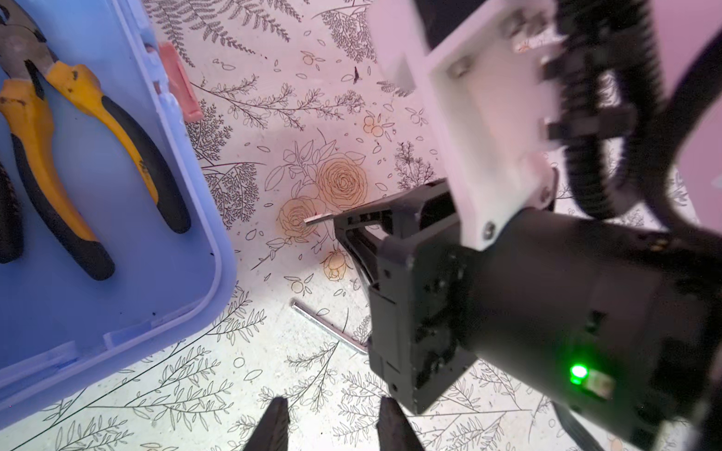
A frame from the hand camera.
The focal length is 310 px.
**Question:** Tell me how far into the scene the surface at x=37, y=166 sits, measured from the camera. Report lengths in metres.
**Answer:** 0.148 m

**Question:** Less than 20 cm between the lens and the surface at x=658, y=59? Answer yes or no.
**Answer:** yes

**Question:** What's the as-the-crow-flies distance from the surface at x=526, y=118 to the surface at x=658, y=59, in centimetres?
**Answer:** 2.9 cm

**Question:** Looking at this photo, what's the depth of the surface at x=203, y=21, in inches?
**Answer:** 8.4 in

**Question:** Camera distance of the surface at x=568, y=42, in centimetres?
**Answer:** 8.7 cm

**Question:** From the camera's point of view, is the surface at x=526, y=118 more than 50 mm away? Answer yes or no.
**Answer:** yes

